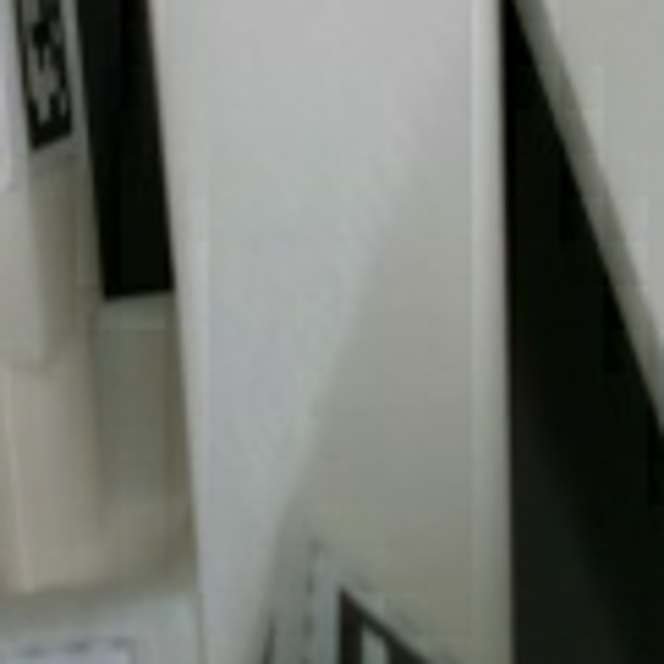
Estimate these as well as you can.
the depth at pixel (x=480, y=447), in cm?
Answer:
7.7 cm.
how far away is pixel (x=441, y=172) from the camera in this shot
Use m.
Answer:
0.074 m.
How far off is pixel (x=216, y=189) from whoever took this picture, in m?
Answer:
0.075 m.
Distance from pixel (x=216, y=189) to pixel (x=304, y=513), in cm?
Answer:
1.8 cm.
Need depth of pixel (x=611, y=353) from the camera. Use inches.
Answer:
7.2 in.
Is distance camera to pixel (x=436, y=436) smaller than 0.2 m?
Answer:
Yep.
